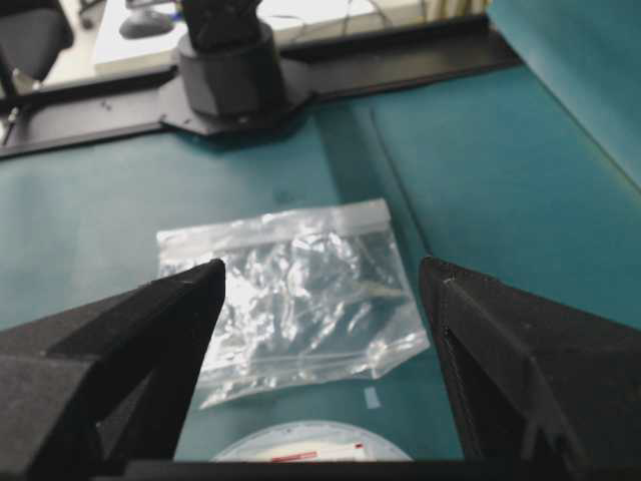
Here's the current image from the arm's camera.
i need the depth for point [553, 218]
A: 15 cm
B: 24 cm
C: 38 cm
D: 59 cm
D
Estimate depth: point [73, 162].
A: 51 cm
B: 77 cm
B
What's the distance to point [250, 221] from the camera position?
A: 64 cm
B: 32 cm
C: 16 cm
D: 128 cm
A
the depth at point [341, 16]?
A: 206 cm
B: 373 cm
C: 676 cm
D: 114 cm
D
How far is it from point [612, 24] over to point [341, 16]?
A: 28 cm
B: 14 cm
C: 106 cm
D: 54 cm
D
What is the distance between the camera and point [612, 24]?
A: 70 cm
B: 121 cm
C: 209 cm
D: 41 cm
A
